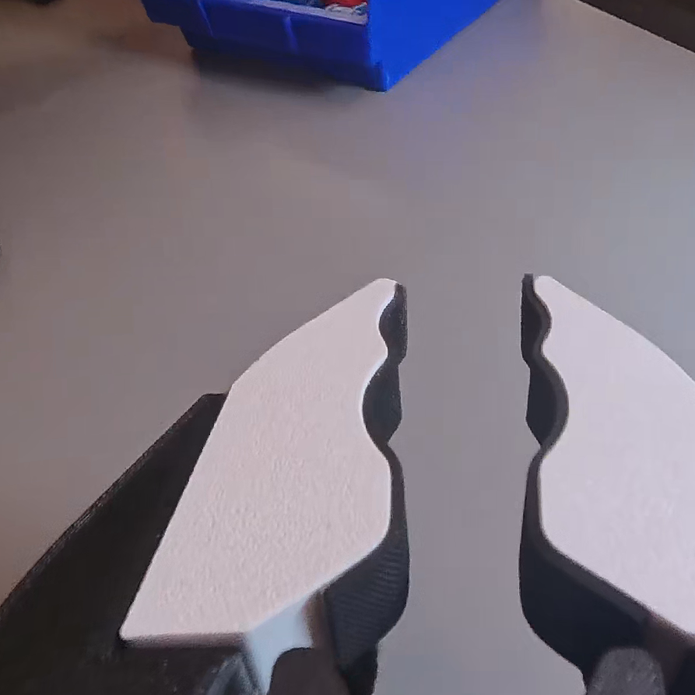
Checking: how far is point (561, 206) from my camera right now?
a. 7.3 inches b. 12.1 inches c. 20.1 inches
b
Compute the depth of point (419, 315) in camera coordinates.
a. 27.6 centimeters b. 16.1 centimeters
a
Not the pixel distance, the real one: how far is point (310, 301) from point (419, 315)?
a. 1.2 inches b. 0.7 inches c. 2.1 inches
c
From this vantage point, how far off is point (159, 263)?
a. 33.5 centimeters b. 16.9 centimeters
a
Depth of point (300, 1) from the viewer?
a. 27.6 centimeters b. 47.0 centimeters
b
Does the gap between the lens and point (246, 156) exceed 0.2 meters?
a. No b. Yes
b
